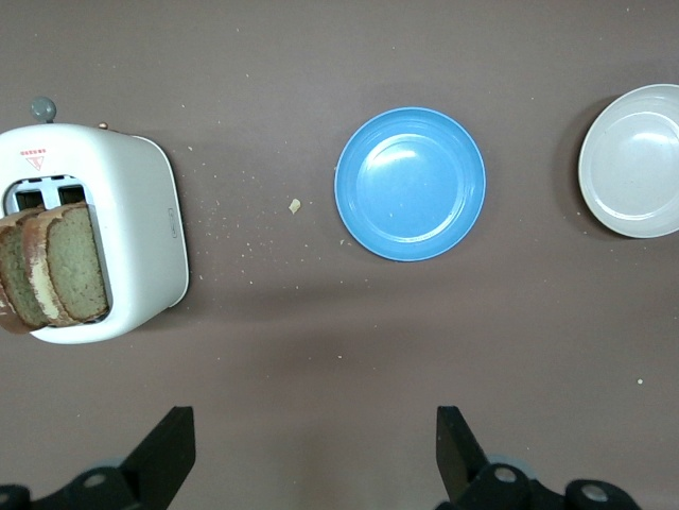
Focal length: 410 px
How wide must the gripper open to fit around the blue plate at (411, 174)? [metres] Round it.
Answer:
0.20 m
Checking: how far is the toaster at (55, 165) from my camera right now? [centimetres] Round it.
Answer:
39 cm
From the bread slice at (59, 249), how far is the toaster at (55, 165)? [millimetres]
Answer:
94 mm
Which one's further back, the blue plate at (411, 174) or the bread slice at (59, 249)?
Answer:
the blue plate
